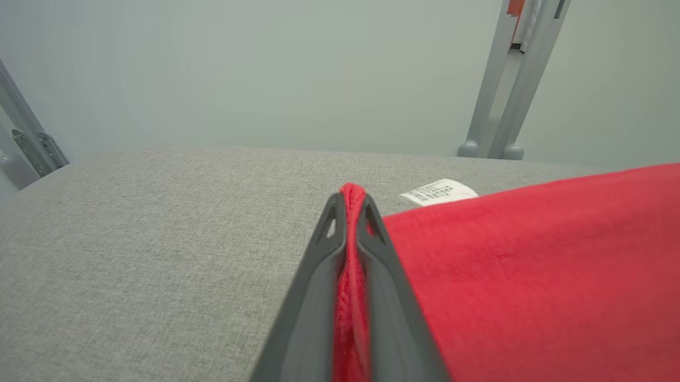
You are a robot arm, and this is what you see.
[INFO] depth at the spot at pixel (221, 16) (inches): 17
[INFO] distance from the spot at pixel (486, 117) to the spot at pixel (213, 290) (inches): 21
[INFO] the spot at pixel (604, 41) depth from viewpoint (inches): 16
